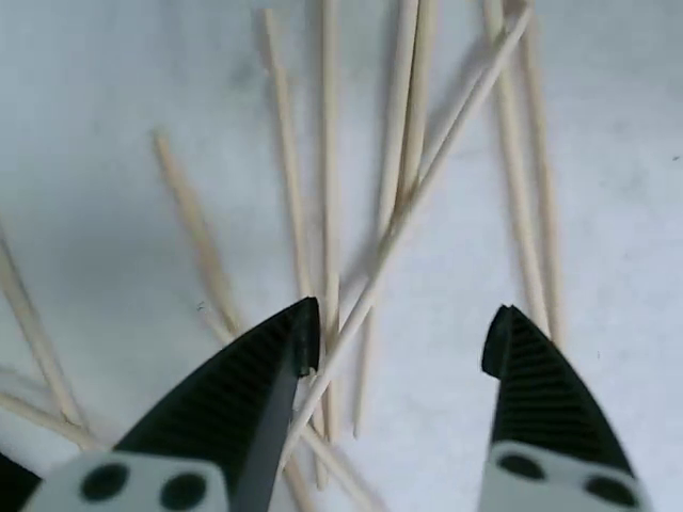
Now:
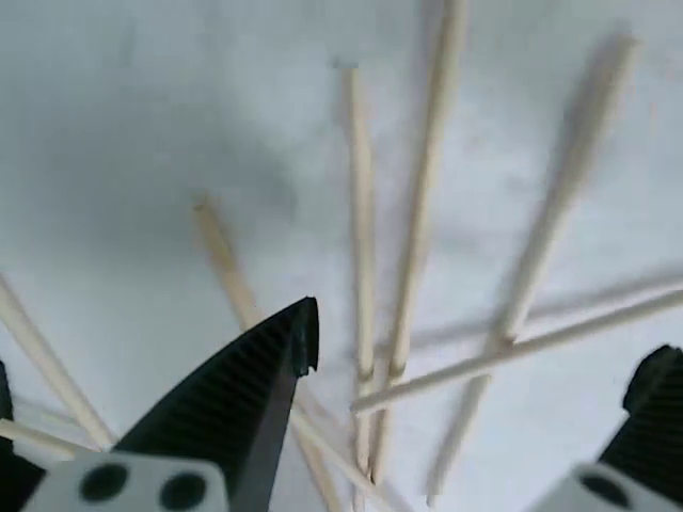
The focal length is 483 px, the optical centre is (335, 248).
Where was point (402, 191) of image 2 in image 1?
[303, 119]
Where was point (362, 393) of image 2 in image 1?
hidden
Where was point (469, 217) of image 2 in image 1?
[360, 137]
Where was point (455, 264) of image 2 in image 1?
[358, 183]
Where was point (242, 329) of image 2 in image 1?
[187, 271]
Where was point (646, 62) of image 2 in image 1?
out of view
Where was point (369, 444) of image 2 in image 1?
[321, 400]
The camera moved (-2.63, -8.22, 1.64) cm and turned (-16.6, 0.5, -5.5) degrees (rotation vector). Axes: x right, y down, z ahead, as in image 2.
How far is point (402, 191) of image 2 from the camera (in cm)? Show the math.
Match in image 1: (303, 119)
Lens distortion: small
With the camera's turn undone = (303, 119) rotated by (16.6, -0.5, 5.5) degrees = (316, -52)
Shift in y = -52 - 191 = -243 px
Pixels from centre = -52 - 248 = -300 px
Depth = (focal length * move down - pixels from centre * move ahead) / shift = (483 * (-8.22) - (-300) * 1.64) / (-243) = (-3970.26 - (-492)) / (-243) = -3478.26 / (-243) = 14.3 cm
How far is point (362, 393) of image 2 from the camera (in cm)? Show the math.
Match in image 1: hidden, so can't triangulate
Depth by eye ≈ 19.1 cm
